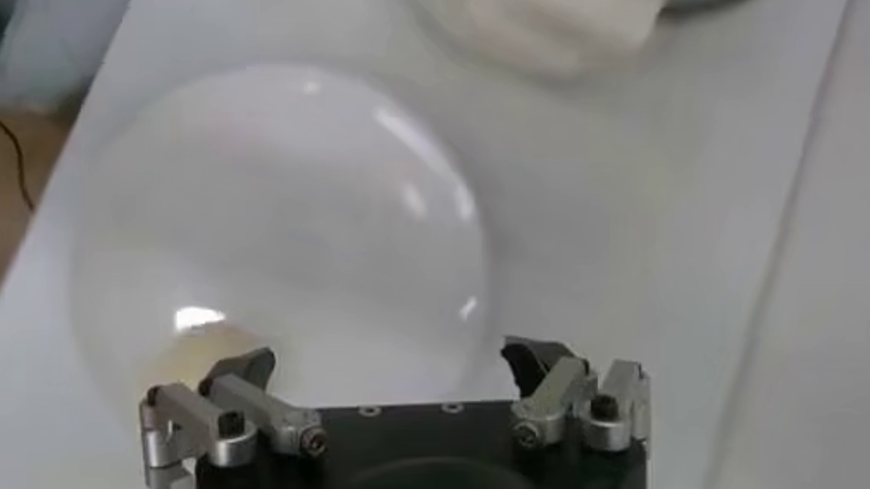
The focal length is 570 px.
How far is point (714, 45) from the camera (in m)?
0.521
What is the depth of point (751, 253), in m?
0.514
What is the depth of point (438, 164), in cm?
45.1
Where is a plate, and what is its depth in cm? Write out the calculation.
Pixel: (281, 229)
Edges: (75, 251), (479, 224)
Size in the image = √((479 - 75)² + (251 - 224)²) = 405 px
Actual size ≈ 30.9 cm
Distance = focal length × actual size / size in the image = 570 × 30.9 / 405 = 43.5 cm
